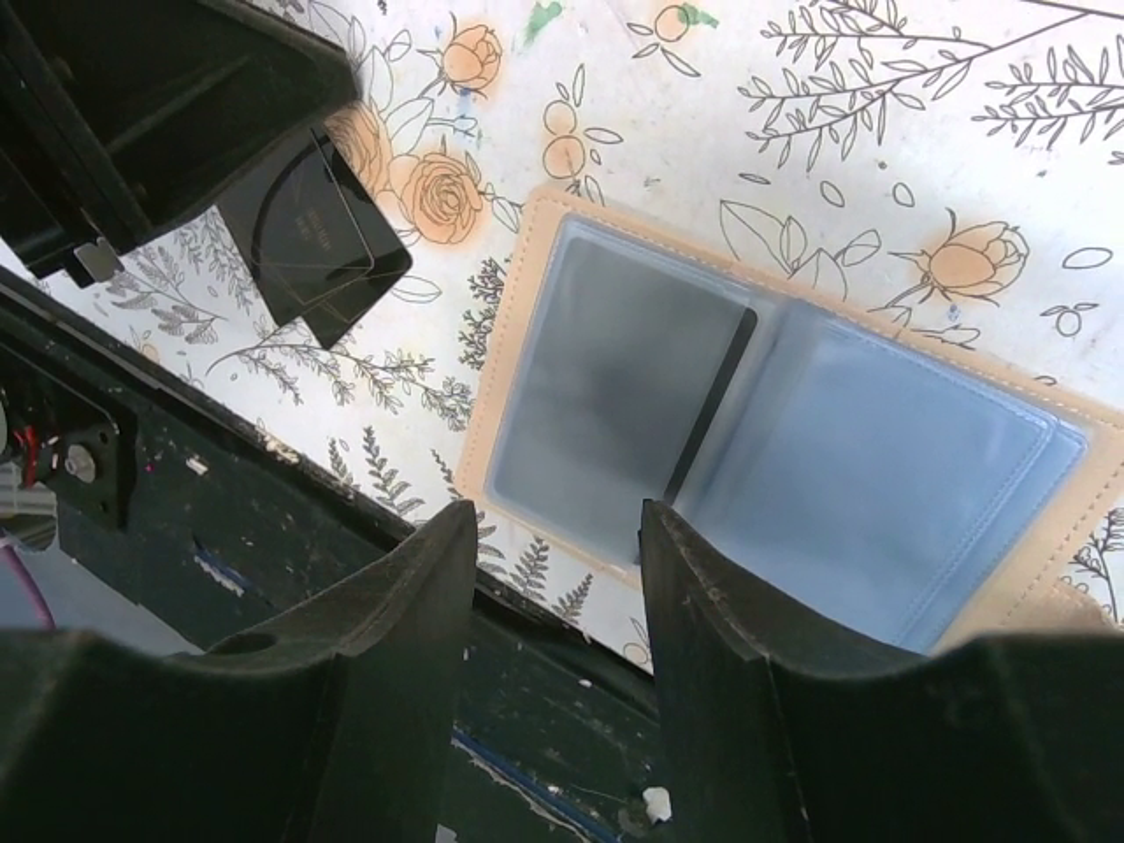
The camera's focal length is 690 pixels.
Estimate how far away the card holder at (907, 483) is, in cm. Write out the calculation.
True size ≈ 15.8 cm
Edges: (492, 345), (1059, 569)
Size in pixels = √((1059 - 492)² + (569 - 345)²) = 610 px
Depth = focal length × true size / size in pixels = 690 × 15.8 / 610 = 17.9 cm
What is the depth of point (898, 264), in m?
0.161
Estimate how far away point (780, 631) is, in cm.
8.0
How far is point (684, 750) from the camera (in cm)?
10.3
